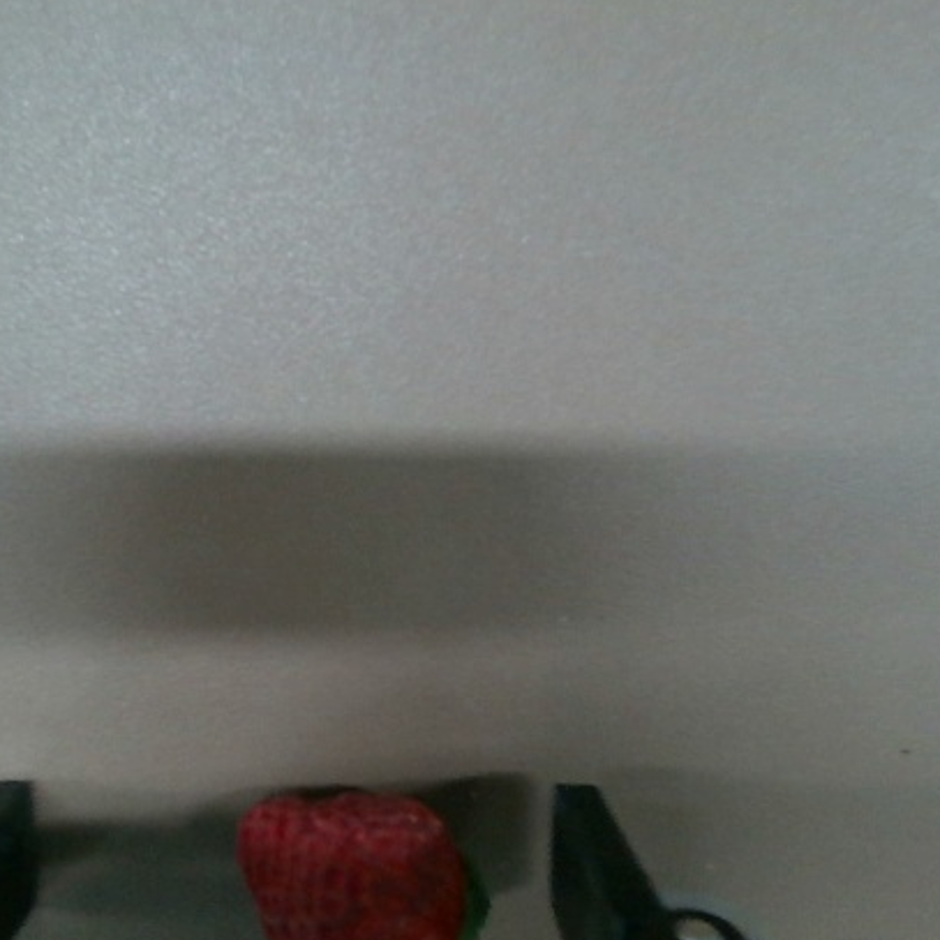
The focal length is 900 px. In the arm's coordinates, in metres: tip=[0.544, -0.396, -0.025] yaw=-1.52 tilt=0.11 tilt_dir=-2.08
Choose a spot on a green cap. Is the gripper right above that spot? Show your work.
Green cap: pixel (470, 929)
Where the gripper would land: (295, 805)
Error right in the picture: about 0.025 m
Error up in the picture: about -0.002 m
Picture right, in the arm's axes = (cos(yaw), sin(yaw)) = (cos(-1.52), sin(-1.52)) = (0.051, -0.999)
Picture up, in the arm's axes = (-sin(yaw), cos(yaw)) = (0.999, 0.051)
Move = error right * picture right + error up * picture up = 0.025 * (0.051, -0.999) + (-0.002) * (0.999, 0.051) = (-0.001, -0.025) m
Goal = tip + move = (0.544, -0.396) + (-0.001, -0.025) = (0.543, -0.421) m
Length of the move = sqrt((-0.001)^2 + (-0.025)^2) = 0.025 m
Lined up (within 0.02 m)? 0.025 >= 0.02, so no
